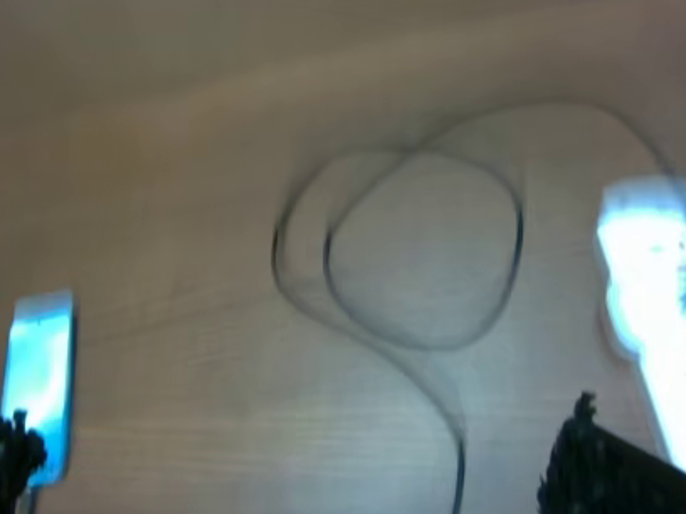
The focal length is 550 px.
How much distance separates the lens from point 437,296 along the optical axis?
0.467m

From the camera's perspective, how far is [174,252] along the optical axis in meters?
0.535

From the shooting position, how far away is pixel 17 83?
60.2 centimetres

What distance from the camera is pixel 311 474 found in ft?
1.420

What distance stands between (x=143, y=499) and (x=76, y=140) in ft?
1.361

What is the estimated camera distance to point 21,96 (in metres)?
0.622

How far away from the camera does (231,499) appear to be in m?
0.437

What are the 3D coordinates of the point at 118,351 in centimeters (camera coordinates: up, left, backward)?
(-9.1, 21.5, -50.6)

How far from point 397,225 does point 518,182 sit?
11.1cm

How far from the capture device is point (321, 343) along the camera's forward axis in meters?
0.471

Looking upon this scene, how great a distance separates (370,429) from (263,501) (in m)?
0.103

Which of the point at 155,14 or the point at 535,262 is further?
the point at 155,14

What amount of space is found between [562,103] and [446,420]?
11.91 inches

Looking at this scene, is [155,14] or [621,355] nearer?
[621,355]

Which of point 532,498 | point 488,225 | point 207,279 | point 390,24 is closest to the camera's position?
point 532,498

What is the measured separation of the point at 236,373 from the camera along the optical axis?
18.73 inches

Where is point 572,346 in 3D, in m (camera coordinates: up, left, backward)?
(-0.068, -0.173, -0.432)

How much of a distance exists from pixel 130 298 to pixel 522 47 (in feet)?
1.498

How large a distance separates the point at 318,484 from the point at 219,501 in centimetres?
8.4

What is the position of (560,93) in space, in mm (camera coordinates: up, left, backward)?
(151, -199, -516)

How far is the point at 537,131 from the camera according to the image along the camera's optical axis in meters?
0.506

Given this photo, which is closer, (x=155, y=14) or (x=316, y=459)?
(x=316, y=459)

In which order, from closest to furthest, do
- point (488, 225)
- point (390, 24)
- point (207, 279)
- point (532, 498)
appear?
point (532, 498) < point (488, 225) < point (207, 279) < point (390, 24)
